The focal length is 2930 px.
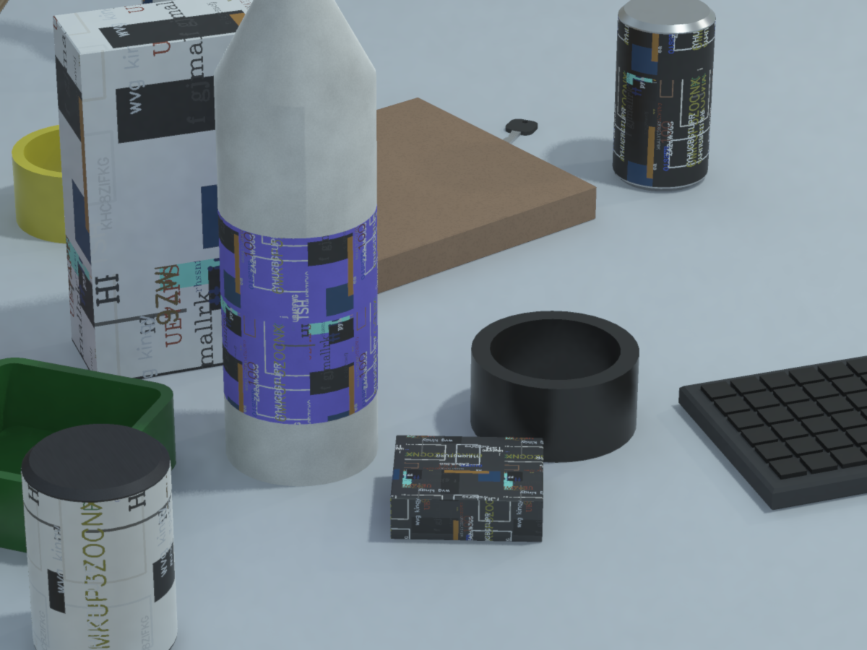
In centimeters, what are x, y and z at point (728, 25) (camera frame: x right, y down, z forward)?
(23.0, -23.3, 228.5)

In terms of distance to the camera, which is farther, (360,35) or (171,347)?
(360,35)

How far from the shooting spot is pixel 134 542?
1.449 meters

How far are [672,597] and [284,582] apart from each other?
20.6 centimetres

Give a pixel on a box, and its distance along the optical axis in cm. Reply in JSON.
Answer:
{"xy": [467, 488], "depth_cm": 159.8}

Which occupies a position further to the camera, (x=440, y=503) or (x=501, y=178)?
(x=501, y=178)

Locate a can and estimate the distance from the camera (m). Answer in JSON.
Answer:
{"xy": [663, 93], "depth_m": 1.971}

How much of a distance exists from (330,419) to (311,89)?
199 millimetres

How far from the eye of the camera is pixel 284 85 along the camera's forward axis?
154.6 cm

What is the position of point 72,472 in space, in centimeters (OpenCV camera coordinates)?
(-17.8, 7.3, 144.7)

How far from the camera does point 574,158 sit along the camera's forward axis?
2.057 m

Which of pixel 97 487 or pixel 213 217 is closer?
pixel 97 487

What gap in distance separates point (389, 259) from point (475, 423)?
0.194 metres

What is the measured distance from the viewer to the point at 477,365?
5.522 feet

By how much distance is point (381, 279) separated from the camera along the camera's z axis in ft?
6.116

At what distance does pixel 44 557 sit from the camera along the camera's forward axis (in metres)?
1.457

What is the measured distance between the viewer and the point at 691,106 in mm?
1980

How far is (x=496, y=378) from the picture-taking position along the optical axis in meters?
1.669

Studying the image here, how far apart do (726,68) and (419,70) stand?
23.1 cm
